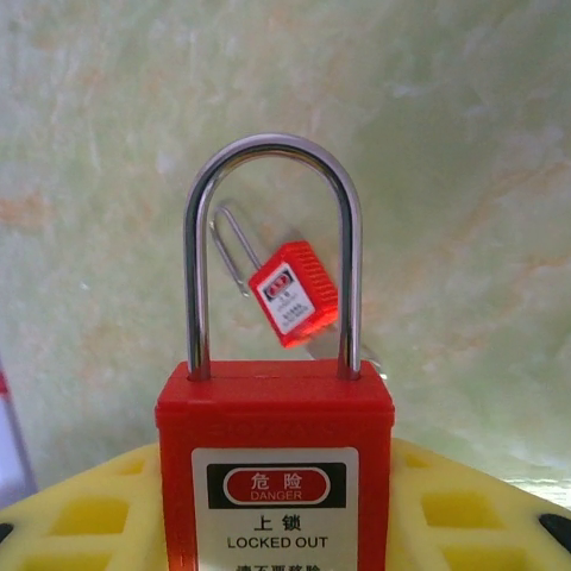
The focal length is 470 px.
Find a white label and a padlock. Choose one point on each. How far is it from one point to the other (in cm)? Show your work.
White label: pixel (307, 522), depth: about 6.2 cm
Padlock: pixel (276, 446), depth: about 7.0 cm
Gap in the image plane: about 0.9 cm
Depth gap = 7.0 - 6.2 = 0.8 cm
Total distance = sqrt(gap in the image plane^2 + depth gap^2) = sqrt(0.9^2 + 0.8^2) = 1.2 cm
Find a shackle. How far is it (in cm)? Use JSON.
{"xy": [294, 148], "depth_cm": 7.7}
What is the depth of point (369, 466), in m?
0.070
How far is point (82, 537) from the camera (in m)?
0.060
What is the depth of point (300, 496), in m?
0.072
